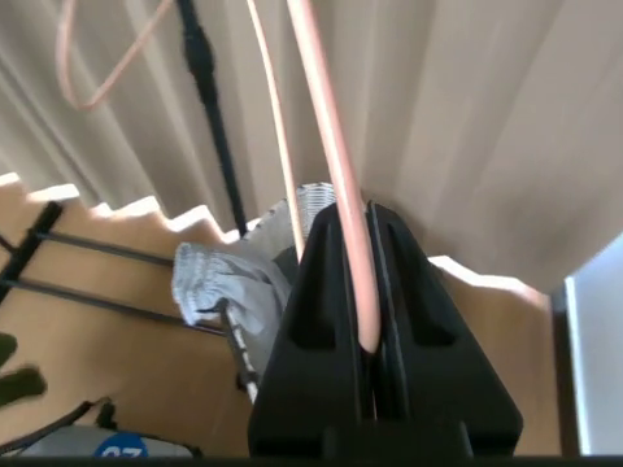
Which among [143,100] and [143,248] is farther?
[143,248]

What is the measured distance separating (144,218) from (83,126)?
14.03 inches

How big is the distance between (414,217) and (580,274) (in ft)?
1.407

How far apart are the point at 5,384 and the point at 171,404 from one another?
512mm

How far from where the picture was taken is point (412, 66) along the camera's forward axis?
2.302ft

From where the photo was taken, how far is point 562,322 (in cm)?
108.7

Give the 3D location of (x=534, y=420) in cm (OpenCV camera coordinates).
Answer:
(54.6, 46.0, 100.9)

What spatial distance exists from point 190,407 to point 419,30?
925 millimetres

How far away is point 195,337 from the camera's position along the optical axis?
108.0cm

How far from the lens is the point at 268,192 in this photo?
1085mm

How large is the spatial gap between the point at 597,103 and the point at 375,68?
1.301ft

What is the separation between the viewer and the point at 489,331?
113.0 centimetres

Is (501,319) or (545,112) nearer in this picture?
(545,112)

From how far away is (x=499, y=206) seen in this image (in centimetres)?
99.9

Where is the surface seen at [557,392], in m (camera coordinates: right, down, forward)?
(0.628, 0.406, 1.048)

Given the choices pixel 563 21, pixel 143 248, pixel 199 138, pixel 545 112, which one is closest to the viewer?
pixel 563 21

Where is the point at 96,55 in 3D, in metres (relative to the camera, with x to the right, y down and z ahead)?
(-0.401, -0.334, 0.799)

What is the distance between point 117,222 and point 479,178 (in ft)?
3.292

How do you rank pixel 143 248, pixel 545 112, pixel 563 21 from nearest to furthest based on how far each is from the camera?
pixel 563 21
pixel 545 112
pixel 143 248

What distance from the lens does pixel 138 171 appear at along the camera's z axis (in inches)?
42.83

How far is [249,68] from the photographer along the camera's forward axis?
0.751 m

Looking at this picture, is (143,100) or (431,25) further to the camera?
(143,100)

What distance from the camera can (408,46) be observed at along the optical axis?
67.0 cm
